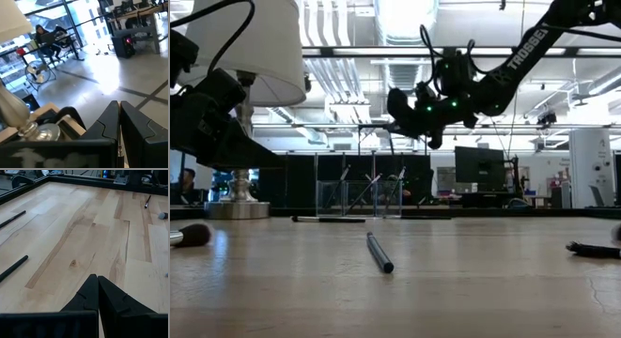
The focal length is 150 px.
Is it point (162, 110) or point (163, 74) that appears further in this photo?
point (163, 74)

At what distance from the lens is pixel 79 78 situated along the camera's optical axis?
3.252m

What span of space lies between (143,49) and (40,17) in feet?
9.976

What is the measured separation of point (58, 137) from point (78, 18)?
4.984 m

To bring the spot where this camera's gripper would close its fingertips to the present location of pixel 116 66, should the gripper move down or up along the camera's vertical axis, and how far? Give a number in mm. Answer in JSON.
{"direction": "up", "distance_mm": 389}

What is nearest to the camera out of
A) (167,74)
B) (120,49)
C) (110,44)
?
(167,74)

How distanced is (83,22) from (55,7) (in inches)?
35.89

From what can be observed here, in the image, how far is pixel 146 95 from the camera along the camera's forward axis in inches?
72.26

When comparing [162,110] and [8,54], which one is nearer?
[162,110]

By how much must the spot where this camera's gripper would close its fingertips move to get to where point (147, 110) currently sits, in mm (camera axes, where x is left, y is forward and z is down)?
(-670, 1489, 274)

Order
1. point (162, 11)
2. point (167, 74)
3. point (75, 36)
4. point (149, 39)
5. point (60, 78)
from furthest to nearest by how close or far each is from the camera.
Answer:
point (75, 36) → point (60, 78) → point (149, 39) → point (162, 11) → point (167, 74)

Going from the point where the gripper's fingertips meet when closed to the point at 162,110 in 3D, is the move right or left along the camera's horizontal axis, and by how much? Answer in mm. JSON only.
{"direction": "right", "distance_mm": 798}

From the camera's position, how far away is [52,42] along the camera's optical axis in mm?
4253

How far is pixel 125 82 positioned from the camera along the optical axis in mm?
2323

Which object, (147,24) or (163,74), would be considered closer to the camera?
(163,74)

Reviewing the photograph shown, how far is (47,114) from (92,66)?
3123mm

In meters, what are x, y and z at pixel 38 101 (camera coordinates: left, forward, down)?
(0.849, 3.038, 0.320)

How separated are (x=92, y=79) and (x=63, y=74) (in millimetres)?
1231

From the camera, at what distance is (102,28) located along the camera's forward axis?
16.794ft

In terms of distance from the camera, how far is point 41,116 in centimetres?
54.7

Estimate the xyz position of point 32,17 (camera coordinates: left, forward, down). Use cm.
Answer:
(138.1, 440.3, -184.6)

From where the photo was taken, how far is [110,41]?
14.998ft

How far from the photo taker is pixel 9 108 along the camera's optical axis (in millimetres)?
348

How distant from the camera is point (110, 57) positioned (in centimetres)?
369.0

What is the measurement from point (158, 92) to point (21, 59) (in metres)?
3.384

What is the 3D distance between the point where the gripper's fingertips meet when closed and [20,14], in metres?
0.261

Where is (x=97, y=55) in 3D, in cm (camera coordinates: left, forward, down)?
(-39.4, 435.0, -82.4)
